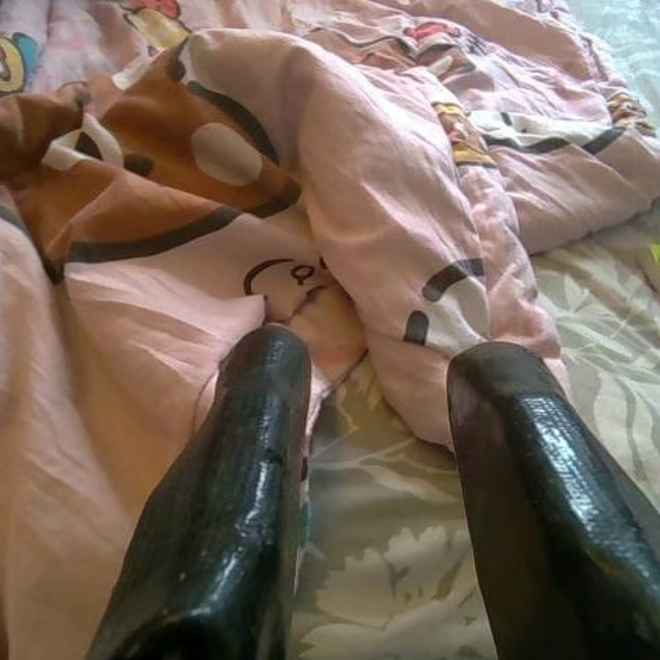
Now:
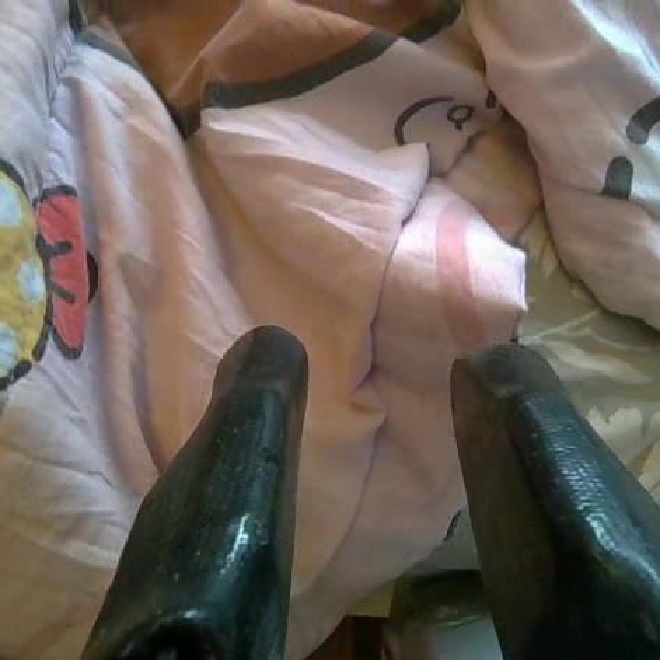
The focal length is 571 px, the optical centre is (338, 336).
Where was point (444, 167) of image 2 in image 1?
[285, 314]
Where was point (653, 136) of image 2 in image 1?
[446, 296]
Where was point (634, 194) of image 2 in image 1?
[429, 341]
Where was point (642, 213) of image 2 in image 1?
[437, 356]
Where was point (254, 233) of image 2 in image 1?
[100, 366]
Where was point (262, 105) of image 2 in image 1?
[122, 261]
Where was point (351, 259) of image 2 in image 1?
[173, 390]
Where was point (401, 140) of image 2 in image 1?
[249, 291]
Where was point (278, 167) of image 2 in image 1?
[122, 312]
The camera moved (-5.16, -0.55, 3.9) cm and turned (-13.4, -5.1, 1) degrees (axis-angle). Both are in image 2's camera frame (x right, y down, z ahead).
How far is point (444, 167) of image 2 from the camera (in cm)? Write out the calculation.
Same point in image 1: (285, 314)
Lens distortion: small
With the camera's turn undone = (285, 314) rotated by (13.4, 5.1, -1) degrees = (334, 177)
Disparity in x = 334 - 444 = -110 px
Pixels from centre = 334 - 338 = -4 px
Depth = (focal length * move right - pixels from centre * move ahead) / disparity = (571 * (-5.16) - (-4) * 3.9) / (-110) = (-2946.36 - (-15.6)) / (-110) = -2930.76 / (-110) = 26.6 cm
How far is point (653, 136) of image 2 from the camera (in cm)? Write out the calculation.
Same point in image 1: (446, 296)
Lens distortion: small
With the camera's turn undone = (446, 296) rotated by (13.4, 5.1, -1) degrees = (504, 152)
Disparity in x = 504 - 653 = -149 px
Pixels from centre = 504 - 338 = 166 px
Depth = (focal length * move right - pixels from centre * move ahead) / disparity = (571 * (-5.16) - 166 * 3.9) / (-149) = (-2946.36 - 647.4) / (-149) = -3593.76 / (-149) = 24.1 cm
